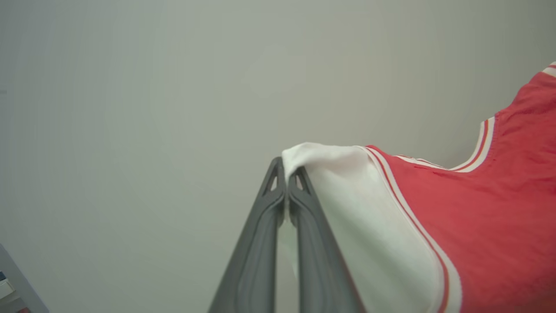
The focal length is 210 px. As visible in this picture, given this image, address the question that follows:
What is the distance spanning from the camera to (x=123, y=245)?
323mm

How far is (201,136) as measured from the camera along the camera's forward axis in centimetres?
31.3

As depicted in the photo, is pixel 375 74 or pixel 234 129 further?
pixel 375 74

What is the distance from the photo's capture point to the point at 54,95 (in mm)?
315

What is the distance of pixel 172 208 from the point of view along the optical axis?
0.32 m

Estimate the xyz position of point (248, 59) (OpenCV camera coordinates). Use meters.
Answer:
(-0.044, -0.138, 0.325)

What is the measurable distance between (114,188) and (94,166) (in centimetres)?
4.2

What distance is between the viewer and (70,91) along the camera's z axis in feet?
1.03

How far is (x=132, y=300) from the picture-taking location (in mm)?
337

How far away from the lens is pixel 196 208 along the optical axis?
1.075ft

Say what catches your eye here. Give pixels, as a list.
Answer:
- garment (478, 217)

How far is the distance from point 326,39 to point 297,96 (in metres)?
0.11

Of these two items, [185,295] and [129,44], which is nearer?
[129,44]

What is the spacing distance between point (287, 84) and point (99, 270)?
1.376 ft

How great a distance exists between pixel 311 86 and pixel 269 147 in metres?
0.12

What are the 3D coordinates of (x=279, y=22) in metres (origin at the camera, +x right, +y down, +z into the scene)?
(0.004, -0.205, 0.339)

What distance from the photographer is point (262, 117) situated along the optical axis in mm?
320

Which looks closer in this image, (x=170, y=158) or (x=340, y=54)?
(x=170, y=158)
